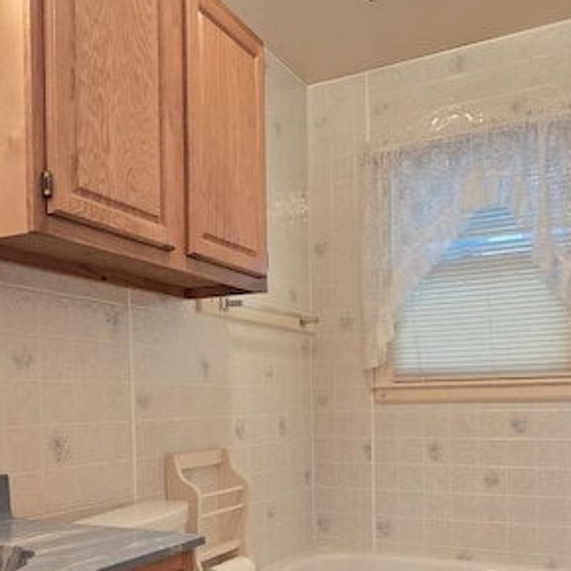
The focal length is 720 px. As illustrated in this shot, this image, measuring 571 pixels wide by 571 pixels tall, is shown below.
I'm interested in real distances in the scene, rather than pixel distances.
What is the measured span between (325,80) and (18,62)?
2.07 meters

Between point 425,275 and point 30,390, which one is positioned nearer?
point 30,390

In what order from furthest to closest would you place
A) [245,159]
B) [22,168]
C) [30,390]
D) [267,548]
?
1. [267,548]
2. [245,159]
3. [30,390]
4. [22,168]

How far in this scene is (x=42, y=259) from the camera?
1668mm

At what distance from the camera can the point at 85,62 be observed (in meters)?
1.50

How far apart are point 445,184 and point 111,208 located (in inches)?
70.0

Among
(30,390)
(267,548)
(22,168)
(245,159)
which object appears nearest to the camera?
(22,168)

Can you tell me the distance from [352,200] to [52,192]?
196 centimetres

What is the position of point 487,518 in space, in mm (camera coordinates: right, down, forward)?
(794, 921, 2733)

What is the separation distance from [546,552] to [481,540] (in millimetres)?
243

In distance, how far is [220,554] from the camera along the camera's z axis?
2.14 meters

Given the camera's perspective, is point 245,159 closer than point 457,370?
Yes

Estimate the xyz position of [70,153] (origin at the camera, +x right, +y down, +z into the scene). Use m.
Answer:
(-0.41, -0.24, 1.43)

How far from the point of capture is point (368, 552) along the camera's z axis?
289 cm

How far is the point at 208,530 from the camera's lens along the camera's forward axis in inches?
85.7

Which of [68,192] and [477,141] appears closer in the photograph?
[68,192]

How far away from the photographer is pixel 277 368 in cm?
287

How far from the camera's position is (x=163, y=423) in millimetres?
2094

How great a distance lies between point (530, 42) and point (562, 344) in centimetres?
114

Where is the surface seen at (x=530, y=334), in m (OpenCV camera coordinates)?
(0.93, 0.20, 2.77)

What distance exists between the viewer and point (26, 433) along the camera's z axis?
1614mm

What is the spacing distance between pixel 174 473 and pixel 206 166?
0.87 meters

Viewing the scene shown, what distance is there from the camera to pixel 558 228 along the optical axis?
276 centimetres
